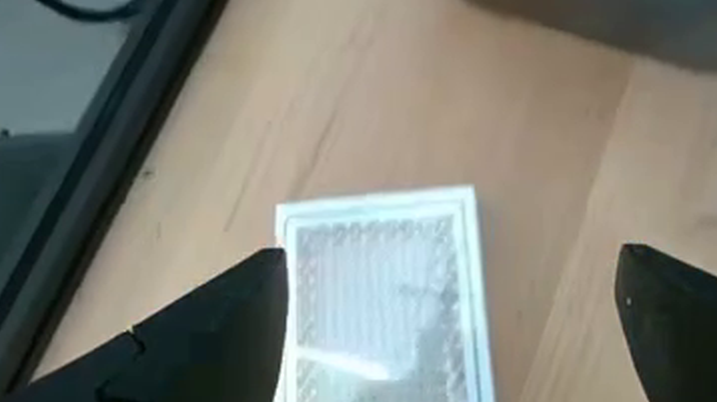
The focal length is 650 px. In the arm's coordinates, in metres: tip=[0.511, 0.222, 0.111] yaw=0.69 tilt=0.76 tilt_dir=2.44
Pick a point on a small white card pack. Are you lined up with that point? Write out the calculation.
Small white card pack: pixel (387, 339)
Going straight down, the gripper lands at: (474, 332)
Error right in the picture: about -0.025 m
Error up in the picture: about -0.001 m
Picture right, in the arm's axes = (cos(yaw), sin(yaw)) = (cos(0.69), sin(0.69)) = (0.771, 0.637)
Picture up, in the arm's axes = (-sin(yaw), cos(yaw)) = (-0.637, 0.771)
Move = error right * picture right + error up * picture up = -0.025 * (0.771, 0.637) + (-0.001) * (-0.637, 0.771) = (-0.019, -0.017) m
Goal = tip + move = (0.511, 0.222) + (-0.019, -0.017) = (0.492, 0.205) m
Length of the move = sqrt((-0.019)^2 + (-0.017)^2) = 0.025 m
Lined up (within 0.02 m)? 0.025 >= 0.02, so no
